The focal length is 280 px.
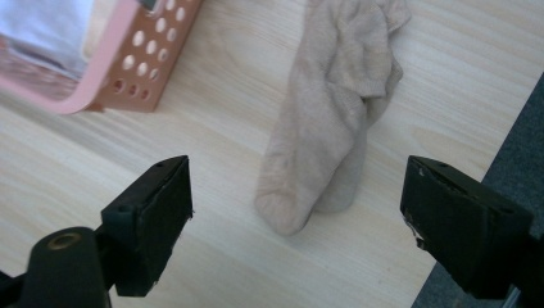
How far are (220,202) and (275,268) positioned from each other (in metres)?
0.066

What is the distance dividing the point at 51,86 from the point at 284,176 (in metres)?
0.156

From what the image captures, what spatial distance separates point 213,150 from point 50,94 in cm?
10.3

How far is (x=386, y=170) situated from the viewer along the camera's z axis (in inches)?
7.90

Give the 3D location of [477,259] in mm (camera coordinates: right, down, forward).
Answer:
(47, 24, 63)

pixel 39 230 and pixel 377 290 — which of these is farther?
pixel 39 230

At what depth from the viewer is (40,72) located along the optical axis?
7.13 inches

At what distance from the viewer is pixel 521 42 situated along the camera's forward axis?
189 mm

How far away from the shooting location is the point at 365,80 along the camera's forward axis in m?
0.190

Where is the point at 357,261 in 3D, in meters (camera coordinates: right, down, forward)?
(0.063, 0.079, 0.205)

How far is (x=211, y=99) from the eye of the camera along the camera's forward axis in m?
0.213

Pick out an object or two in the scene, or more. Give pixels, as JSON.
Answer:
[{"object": "beige sock", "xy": [334, 121]}]

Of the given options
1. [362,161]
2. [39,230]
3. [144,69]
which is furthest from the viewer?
[39,230]

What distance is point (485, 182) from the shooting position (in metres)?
0.809

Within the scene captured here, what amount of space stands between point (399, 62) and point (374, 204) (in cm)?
10.4

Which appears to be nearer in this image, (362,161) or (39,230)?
(362,161)

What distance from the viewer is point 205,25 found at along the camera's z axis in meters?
0.211

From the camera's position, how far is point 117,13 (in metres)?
0.131
